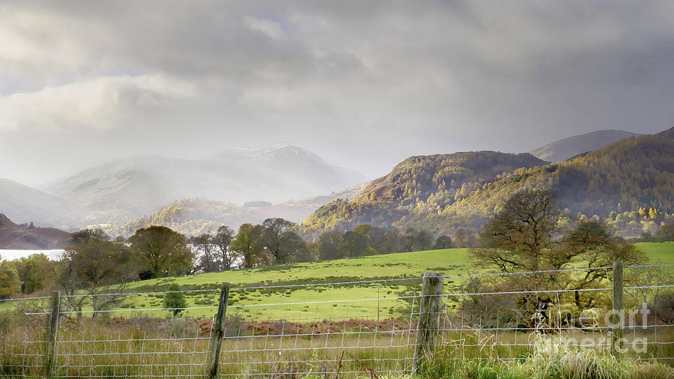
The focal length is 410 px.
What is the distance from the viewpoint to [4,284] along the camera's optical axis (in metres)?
47.7

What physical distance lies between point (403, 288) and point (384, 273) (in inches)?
387

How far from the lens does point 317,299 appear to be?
120 ft

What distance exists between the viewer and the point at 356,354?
6.97 m

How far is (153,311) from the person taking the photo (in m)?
32.3

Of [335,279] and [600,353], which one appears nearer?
[600,353]

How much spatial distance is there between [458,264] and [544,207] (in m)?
33.9

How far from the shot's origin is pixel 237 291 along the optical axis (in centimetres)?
4681

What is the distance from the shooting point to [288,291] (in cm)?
4581

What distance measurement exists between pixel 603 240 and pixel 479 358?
26742 mm

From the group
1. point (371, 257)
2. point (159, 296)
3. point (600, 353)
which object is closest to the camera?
point (600, 353)

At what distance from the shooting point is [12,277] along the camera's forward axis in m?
50.0

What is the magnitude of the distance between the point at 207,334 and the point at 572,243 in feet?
78.0

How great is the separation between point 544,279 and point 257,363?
20.7m

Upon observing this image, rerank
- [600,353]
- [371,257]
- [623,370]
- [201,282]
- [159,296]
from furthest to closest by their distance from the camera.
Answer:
[371,257] > [201,282] > [159,296] > [600,353] > [623,370]

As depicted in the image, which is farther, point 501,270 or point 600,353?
point 501,270

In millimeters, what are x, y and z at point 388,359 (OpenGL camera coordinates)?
(758, -2519, -5996)

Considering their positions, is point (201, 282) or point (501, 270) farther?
point (201, 282)

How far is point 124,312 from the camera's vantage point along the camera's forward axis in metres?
37.3

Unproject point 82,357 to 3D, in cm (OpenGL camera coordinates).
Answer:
(-461, -305, -736)

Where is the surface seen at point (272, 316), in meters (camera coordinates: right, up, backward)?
(-5.11, -10.13, -32.38)

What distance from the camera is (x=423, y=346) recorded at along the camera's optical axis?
5.39 meters

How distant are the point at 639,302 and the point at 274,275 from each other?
160 feet
